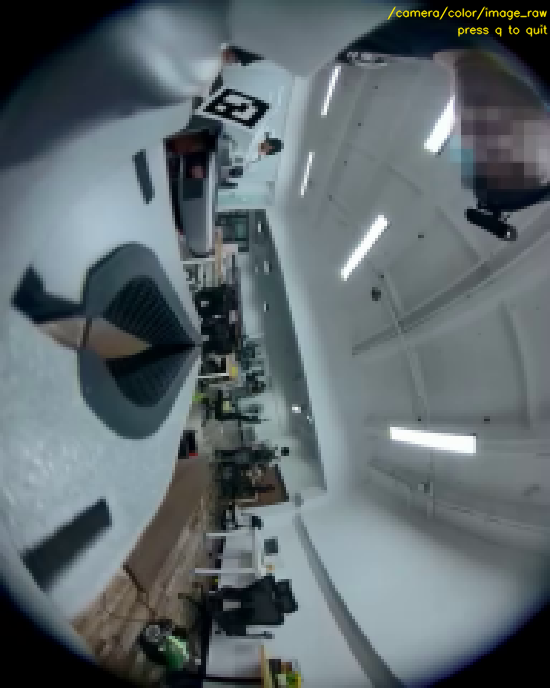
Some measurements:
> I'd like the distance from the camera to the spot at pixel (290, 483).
3.32m.
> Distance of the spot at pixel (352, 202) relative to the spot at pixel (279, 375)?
5.19m.
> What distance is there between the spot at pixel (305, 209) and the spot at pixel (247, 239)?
2.32m.
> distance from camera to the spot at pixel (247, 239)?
4.80m.
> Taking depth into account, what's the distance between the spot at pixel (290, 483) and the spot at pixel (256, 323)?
4.45m.
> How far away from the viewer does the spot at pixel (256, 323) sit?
4.75m.
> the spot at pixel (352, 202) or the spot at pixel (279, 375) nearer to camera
The spot at pixel (352, 202).
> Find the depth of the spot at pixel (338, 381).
3.26m.
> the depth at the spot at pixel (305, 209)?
4.62m.
